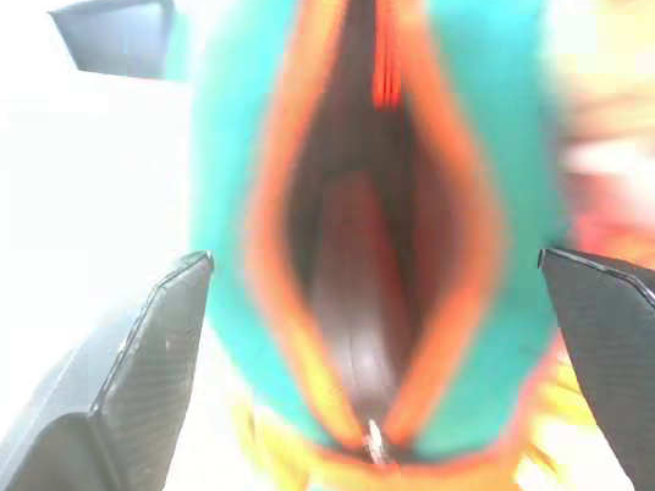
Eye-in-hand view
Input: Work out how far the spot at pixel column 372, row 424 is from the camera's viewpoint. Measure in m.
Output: That's 0.135 m.
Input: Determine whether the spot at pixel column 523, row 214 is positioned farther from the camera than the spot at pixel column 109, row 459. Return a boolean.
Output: True
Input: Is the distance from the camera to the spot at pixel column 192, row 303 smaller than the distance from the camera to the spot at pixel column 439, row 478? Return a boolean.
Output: True
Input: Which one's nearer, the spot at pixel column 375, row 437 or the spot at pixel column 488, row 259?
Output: The spot at pixel column 488, row 259, by the look of it.
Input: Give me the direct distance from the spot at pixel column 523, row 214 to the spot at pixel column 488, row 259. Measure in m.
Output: About 0.013 m, straight-line.
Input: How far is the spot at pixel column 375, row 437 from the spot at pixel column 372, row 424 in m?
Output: That's roughly 0.005 m.
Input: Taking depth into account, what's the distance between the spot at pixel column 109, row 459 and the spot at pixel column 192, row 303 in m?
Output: Estimated: 0.036 m.
